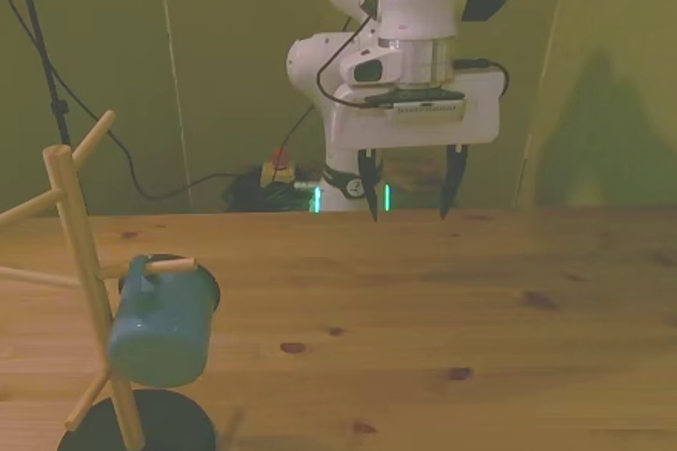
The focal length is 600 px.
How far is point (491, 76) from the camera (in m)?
0.689
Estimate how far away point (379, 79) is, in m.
0.667
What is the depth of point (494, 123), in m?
0.700
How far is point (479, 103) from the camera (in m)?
0.693
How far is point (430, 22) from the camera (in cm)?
63.3
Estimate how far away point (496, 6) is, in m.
0.709
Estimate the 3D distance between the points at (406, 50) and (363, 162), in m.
0.142
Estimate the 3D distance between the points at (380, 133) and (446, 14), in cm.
14.4
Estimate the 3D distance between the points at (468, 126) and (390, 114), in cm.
9.3
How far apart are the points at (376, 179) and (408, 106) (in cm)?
9.5
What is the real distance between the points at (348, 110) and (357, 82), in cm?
3.7
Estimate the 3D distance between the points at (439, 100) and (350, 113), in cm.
10.3
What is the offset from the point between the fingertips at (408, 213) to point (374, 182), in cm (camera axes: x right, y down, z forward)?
-4.9, -3.6, -2.9
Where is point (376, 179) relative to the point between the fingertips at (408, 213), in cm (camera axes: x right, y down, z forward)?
-4.7, -4.0, -3.0
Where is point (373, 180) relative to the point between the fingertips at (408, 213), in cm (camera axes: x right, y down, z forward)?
-5.1, -3.8, -2.9
